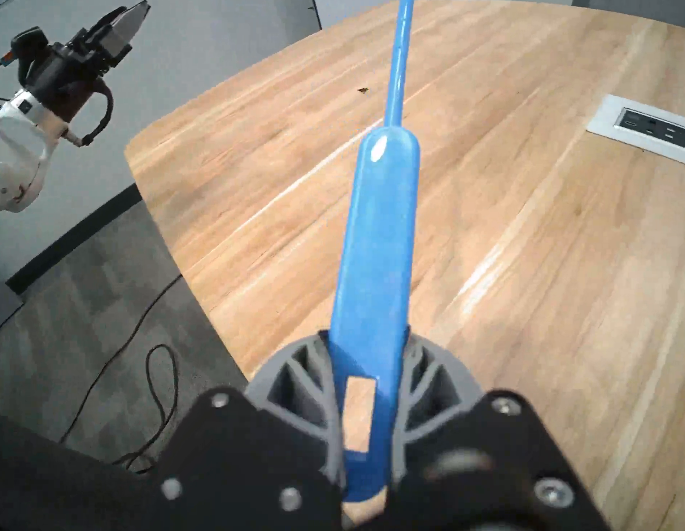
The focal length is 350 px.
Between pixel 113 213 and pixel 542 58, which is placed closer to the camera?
pixel 542 58

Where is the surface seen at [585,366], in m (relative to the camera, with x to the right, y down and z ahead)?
(0.183, 0.079, 0.244)

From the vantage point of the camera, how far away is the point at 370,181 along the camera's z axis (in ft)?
0.398

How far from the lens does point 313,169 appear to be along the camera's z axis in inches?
18.82

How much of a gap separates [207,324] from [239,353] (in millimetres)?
1101

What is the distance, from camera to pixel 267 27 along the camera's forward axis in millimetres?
1965

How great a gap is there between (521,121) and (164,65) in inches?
77.04

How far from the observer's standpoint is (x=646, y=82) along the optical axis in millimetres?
445

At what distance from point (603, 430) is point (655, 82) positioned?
22.20 inches

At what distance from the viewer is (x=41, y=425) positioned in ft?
3.928

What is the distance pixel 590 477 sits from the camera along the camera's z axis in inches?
7.89

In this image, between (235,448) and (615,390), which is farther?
(615,390)

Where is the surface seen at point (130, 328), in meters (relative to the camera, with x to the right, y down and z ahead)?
(-0.867, 0.264, 1.403)

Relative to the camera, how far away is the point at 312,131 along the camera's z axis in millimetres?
545

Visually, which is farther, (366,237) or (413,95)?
(413,95)

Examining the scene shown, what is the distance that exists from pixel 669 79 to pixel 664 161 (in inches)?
10.04

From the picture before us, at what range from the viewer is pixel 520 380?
0.252m
